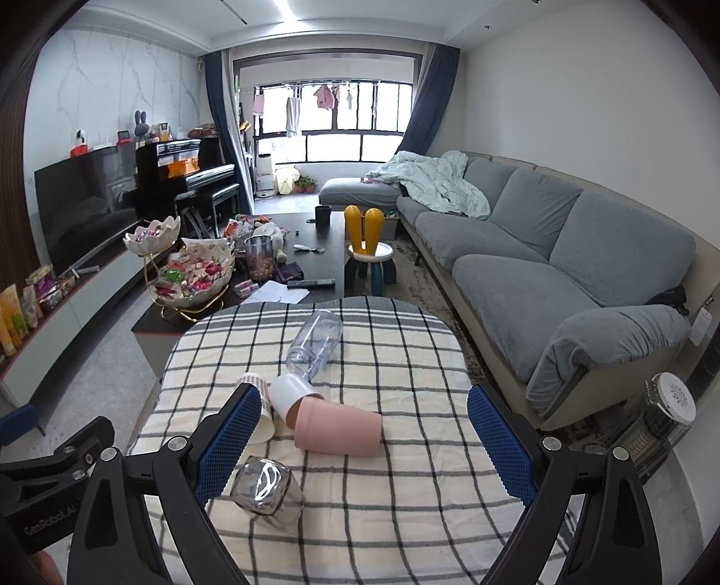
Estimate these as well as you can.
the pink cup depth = 0.315 meters.
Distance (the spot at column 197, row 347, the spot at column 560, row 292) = 1.216 meters.
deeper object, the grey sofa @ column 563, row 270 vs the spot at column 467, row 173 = The spot at column 467, row 173.
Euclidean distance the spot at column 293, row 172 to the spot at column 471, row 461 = 4.776 meters.
